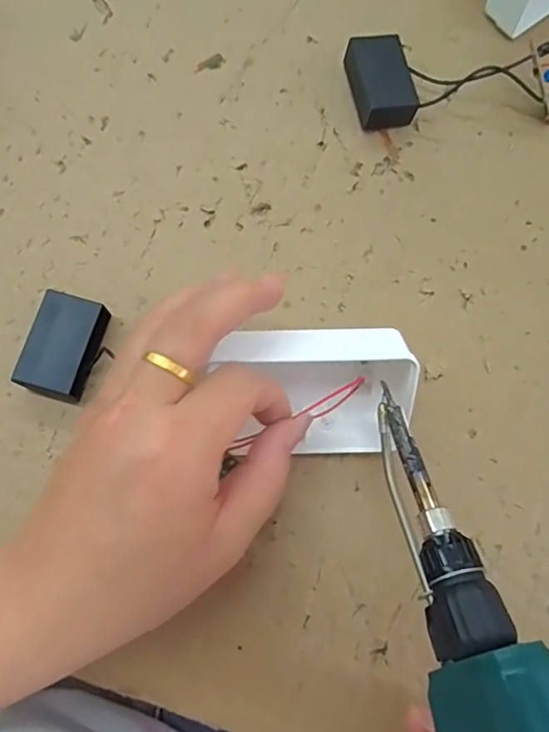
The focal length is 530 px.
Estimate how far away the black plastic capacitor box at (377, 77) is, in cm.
29.3
